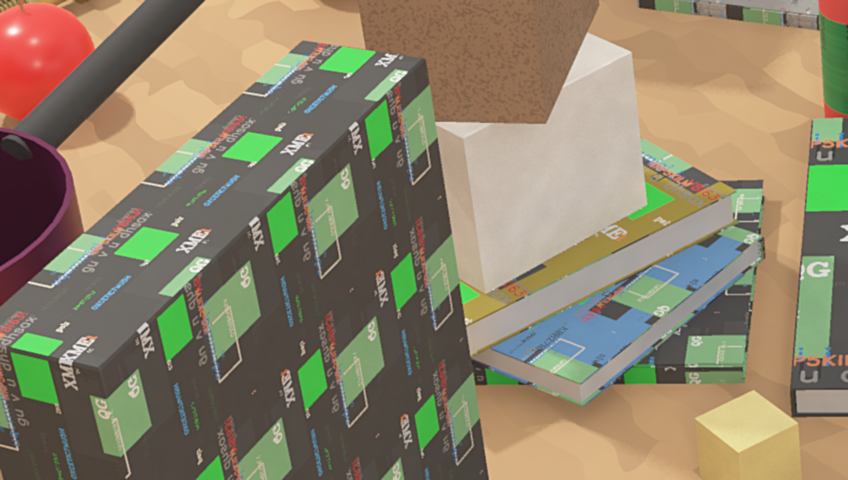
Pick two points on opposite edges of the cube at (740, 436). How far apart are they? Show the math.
Actual span ≈ 4.3 cm
Endpoints: (697, 440), (798, 433)
Span in pixels = √((798 − 697)² + (440 − 433)²) = 101 px
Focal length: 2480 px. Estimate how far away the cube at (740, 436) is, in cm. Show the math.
Distance from the camera = focal length × actual span ÷ span in pixels = 2480 × 4.3 ÷ 101 = 105.6 cm
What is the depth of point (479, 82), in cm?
108.6
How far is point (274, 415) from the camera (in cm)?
79.0
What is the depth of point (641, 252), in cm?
116.3
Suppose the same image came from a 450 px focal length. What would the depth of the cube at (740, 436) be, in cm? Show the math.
Distance from the camera = focal length × actual span ÷ span in pixels = 450 × 4.3 ÷ 101 = 19.2 cm
